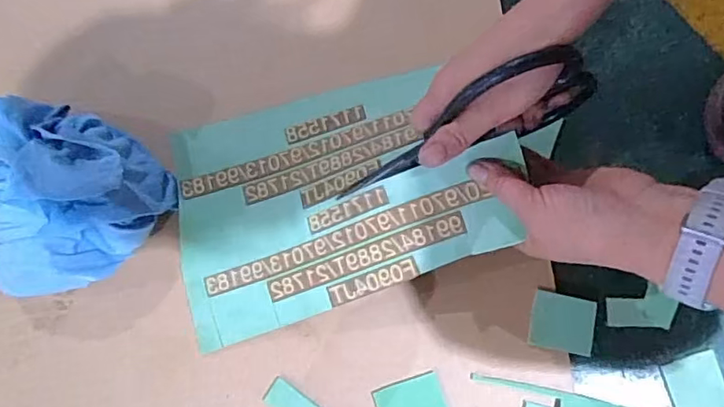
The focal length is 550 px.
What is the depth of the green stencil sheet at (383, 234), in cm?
41.8
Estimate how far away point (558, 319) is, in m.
0.419
